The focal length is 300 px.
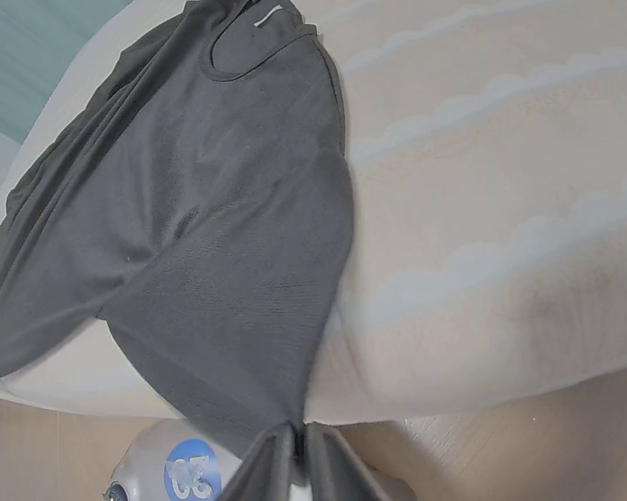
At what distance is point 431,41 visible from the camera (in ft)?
0.533

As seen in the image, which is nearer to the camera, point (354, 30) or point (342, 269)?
point (342, 269)

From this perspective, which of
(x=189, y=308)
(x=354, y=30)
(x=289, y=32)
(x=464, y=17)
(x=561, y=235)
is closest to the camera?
(x=561, y=235)

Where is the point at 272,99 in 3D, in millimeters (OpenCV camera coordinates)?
(-27, -103, 191)

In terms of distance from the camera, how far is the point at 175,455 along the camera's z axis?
29.1 cm

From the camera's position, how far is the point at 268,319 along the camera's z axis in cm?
12.2

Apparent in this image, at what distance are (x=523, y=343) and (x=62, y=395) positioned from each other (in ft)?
1.105

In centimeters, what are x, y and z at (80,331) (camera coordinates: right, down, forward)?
(-17.9, 6.0, 18.6)

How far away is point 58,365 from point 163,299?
0.530 ft

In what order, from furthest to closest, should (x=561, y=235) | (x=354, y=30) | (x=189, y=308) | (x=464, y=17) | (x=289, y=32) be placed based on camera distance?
1. (x=289, y=32)
2. (x=354, y=30)
3. (x=464, y=17)
4. (x=189, y=308)
5. (x=561, y=235)

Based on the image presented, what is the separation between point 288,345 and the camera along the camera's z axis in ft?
0.379

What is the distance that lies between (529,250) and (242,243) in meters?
0.125

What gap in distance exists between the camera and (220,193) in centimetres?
16.5

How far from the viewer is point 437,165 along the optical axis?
131 mm

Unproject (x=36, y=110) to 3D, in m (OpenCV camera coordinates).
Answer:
(-1.935, -1.044, 1.508)

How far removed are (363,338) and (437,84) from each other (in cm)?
13.9

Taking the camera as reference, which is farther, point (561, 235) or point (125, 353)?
point (125, 353)

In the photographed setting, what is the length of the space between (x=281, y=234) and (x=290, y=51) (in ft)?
0.533

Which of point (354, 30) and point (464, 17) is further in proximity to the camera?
point (354, 30)

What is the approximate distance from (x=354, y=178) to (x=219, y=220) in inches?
2.85

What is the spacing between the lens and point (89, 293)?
0.607 ft

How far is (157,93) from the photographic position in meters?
0.276

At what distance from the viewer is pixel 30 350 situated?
209 mm
